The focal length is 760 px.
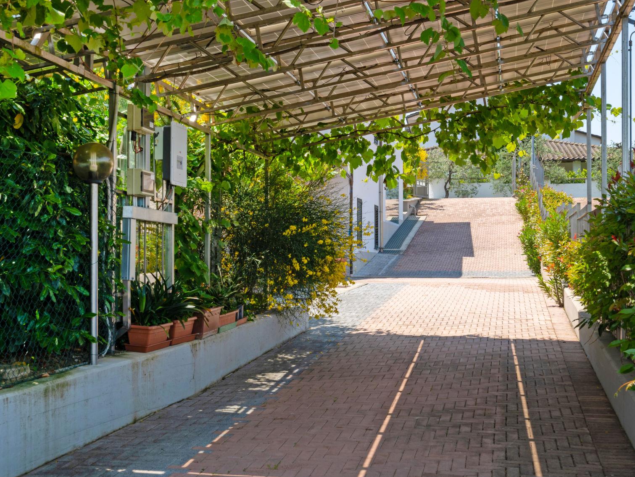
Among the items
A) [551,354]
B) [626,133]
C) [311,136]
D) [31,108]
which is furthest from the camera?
[311,136]

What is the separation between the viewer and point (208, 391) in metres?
7.91

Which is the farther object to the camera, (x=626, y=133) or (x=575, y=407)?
(x=626, y=133)

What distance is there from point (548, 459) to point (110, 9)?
15.0 ft

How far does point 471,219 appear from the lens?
38.9 meters

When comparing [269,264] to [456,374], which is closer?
[456,374]

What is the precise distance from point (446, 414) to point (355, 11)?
163 inches

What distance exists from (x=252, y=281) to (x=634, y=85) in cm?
570

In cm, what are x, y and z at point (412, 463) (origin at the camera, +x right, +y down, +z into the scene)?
(67, 158, 528)

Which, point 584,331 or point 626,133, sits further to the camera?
point 584,331

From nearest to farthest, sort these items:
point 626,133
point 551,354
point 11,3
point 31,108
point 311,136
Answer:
point 11,3 < point 31,108 < point 626,133 < point 551,354 < point 311,136

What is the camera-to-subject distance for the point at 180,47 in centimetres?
784

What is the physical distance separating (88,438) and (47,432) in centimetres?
55

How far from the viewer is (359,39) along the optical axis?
28.6 feet

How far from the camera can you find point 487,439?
19.1 feet

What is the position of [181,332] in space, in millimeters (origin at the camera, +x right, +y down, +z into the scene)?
(-1378, 951, 7747)

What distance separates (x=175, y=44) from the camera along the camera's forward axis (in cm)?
751

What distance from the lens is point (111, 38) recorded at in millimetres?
5662

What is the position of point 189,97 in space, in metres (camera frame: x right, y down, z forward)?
(-1.60, -1.76, 9.53)

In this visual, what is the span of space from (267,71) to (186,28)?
11.9 feet

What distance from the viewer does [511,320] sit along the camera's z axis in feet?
42.1

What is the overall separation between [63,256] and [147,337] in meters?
1.23

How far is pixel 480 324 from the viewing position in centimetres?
1245
